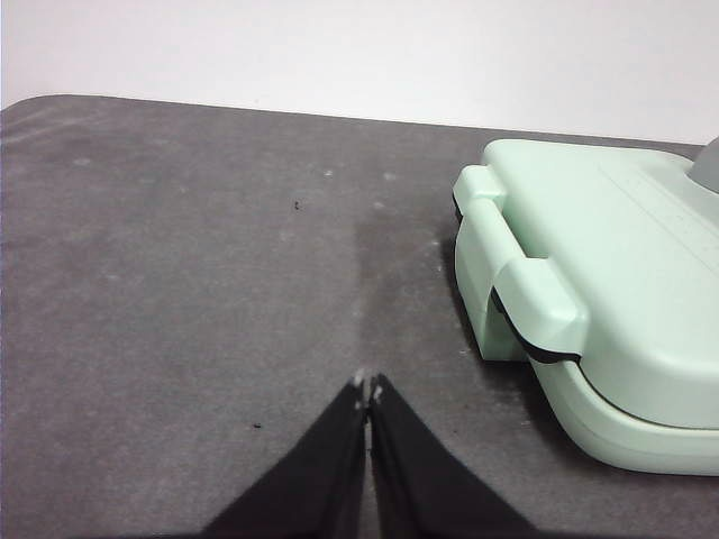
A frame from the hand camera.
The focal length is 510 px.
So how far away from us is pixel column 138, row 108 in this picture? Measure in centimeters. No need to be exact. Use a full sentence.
The distance between the lens and pixel column 138, row 108 is 65 cm.
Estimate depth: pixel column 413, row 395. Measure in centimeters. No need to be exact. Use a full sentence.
Pixel column 413, row 395 lies at roughly 28 cm from the camera.
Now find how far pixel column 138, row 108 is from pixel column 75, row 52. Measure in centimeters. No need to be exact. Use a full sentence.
Taking depth into account, pixel column 75, row 52 and pixel column 138, row 108 are 10 cm apart.
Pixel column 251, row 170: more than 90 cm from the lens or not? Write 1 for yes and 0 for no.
0
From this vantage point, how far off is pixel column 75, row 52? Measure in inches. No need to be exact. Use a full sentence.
Measured from the camera, pixel column 75, row 52 is 25 in away.
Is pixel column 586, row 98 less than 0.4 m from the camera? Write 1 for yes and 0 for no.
0
